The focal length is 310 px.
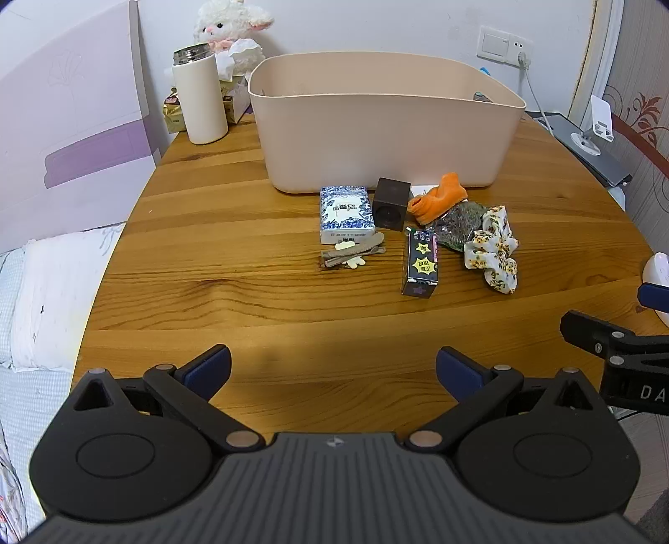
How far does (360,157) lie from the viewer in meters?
0.284

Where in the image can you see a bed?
(37, 293)

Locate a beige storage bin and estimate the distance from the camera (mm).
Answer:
(376, 138), 268 mm

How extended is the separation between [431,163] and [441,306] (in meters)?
0.151

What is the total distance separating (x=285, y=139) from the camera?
264mm

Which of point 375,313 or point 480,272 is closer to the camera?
point 375,313

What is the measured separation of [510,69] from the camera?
1.966 ft

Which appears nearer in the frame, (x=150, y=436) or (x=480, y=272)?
(x=150, y=436)

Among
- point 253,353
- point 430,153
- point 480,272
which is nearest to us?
point 253,353

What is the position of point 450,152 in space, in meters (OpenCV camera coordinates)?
(0.119, -0.124, 0.290)

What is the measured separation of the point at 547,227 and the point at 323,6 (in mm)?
604

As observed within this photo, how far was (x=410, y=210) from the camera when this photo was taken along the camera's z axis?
274mm

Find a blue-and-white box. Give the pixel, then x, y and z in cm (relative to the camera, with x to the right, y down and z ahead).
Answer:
[344,213], at (0.8, -5.3, 27.6)

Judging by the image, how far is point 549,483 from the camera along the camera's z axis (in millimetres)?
38

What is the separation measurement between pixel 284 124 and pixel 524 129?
0.507 m

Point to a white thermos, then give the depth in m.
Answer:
[200, 94], 0.358 m

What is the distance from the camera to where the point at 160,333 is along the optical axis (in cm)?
22.4

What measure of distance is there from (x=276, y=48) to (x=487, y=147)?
1.737 feet

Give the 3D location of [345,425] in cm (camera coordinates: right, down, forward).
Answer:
(0.7, 9.8, 18.5)

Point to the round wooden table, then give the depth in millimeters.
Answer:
[208,268], 268 millimeters

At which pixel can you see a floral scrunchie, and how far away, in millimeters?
(495, 248), 240 millimeters

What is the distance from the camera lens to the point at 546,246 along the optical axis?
28.4 cm

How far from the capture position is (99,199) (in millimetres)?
623
